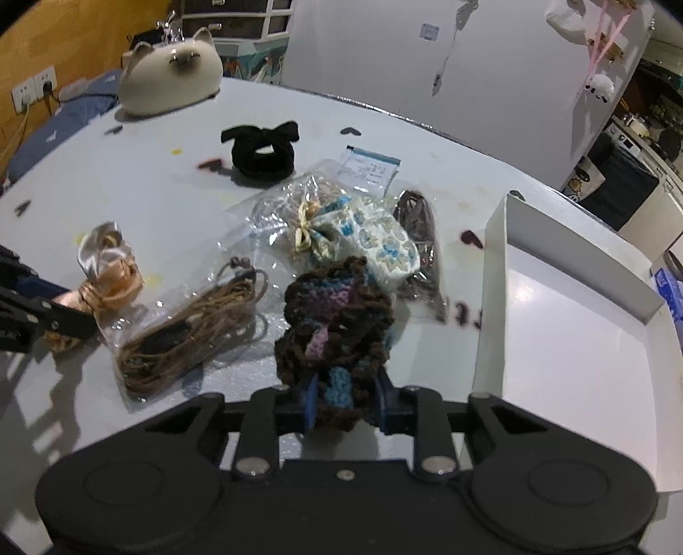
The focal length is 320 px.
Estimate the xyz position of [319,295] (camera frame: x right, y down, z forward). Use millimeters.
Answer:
(-13, 0, 145)

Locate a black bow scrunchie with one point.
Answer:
[263, 150]

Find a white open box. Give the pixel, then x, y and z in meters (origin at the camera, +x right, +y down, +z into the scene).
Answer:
(576, 342), at (0.234, 0.047, 0.260)

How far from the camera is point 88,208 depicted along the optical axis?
0.778ft

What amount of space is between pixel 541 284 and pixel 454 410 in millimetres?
276

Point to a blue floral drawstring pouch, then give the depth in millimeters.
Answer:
(367, 239), 191 millimeters

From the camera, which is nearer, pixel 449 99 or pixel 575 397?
pixel 575 397

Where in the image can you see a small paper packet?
[369, 169]

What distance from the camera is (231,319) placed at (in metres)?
0.19

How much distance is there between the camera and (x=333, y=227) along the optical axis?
7.30 inches

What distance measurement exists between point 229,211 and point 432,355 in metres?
0.21

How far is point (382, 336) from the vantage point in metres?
0.14

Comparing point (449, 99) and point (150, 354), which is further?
point (449, 99)

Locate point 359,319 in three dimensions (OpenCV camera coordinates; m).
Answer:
(0.005, 0.010, 0.131)

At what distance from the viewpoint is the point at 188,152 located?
0.31m

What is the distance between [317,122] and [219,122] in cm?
13.9

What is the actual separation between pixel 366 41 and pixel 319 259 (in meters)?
1.04

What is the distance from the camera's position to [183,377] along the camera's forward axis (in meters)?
0.18

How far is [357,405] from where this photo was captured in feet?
0.41

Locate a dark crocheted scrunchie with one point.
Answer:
(337, 325)

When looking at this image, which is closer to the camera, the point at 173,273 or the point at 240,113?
the point at 173,273

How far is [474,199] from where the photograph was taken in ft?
1.18
